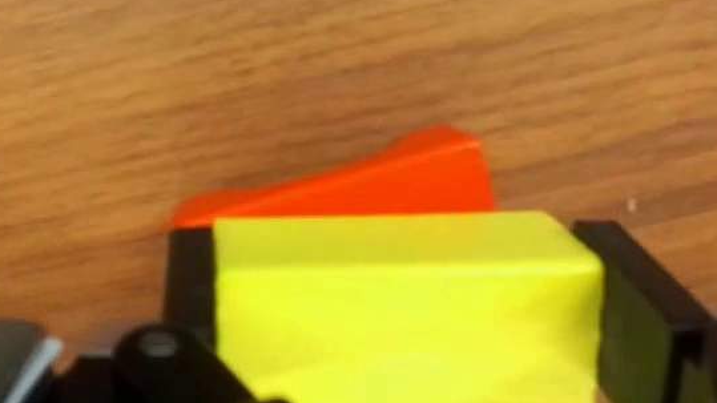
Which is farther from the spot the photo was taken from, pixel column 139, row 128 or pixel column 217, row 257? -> pixel column 139, row 128
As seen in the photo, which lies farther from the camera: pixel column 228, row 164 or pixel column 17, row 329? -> pixel column 228, row 164
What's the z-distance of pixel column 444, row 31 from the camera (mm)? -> 205
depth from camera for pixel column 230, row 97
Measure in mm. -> 203
